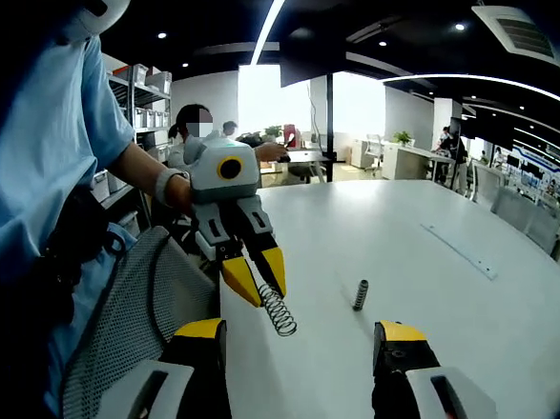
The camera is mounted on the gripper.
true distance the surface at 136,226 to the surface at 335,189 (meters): 1.94
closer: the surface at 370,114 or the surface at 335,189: surface at 335,189
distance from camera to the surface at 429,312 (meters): 0.23
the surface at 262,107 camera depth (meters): 4.00
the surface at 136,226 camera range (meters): 1.71
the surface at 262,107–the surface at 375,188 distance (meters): 3.91
